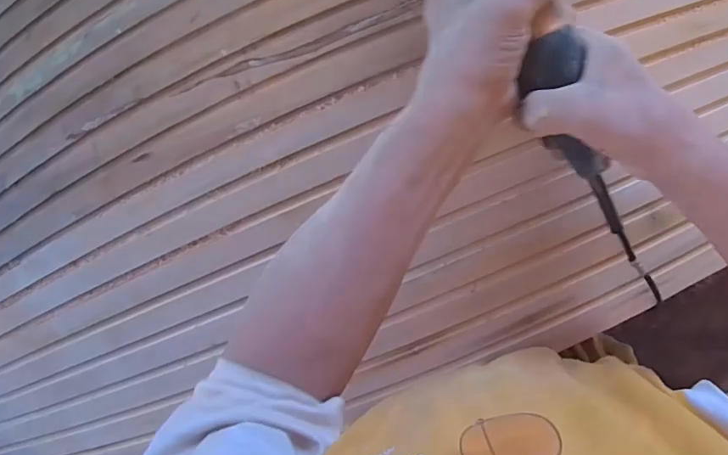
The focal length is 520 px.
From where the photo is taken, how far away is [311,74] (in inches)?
16.10

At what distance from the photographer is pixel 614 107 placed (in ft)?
0.908

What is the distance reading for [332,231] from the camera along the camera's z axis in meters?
0.322

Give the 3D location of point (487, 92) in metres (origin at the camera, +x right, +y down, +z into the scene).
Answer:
(0.072, -0.080, 0.295)

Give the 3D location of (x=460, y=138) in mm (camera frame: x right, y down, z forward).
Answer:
(56, -53, 302)

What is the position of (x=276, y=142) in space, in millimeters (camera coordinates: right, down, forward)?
(-74, -68, 427)

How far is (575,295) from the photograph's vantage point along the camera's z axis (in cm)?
44.2

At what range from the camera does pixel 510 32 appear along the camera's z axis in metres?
0.277

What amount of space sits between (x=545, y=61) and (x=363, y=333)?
214 mm

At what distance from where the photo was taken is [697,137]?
10.46 inches

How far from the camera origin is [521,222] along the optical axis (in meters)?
0.439

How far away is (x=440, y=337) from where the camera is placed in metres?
0.464

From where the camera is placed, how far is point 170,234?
17.83 inches
